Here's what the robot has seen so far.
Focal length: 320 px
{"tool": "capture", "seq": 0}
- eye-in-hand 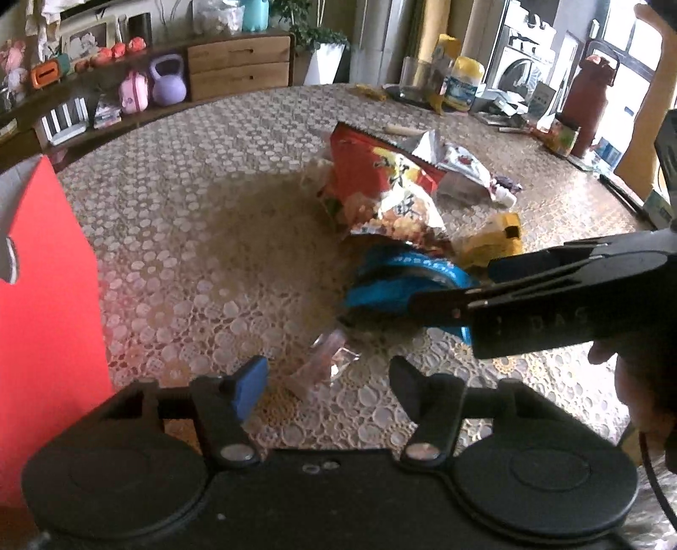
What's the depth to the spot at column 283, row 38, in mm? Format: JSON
{"value_mm": 1141}
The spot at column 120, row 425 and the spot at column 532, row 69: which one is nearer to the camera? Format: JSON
{"value": "spot at column 120, row 425"}
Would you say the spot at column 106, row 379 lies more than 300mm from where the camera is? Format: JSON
{"value": false}
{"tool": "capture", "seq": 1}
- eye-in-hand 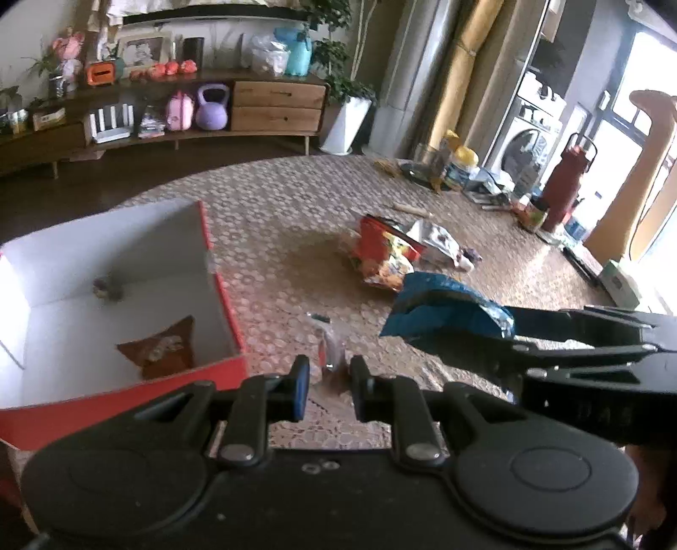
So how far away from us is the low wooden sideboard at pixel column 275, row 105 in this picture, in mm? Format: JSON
{"value_mm": 1461}
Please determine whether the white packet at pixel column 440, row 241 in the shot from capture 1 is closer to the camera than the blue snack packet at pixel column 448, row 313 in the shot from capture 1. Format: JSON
{"value": false}
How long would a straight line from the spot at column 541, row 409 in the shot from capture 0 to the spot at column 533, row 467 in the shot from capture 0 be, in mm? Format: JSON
{"value_mm": 32}
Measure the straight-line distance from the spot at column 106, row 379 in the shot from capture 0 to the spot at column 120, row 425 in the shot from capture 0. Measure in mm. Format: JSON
{"value_mm": 123}
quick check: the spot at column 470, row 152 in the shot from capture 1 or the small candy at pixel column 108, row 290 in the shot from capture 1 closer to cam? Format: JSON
{"value": "small candy at pixel column 108, row 290 in the shot from capture 1"}
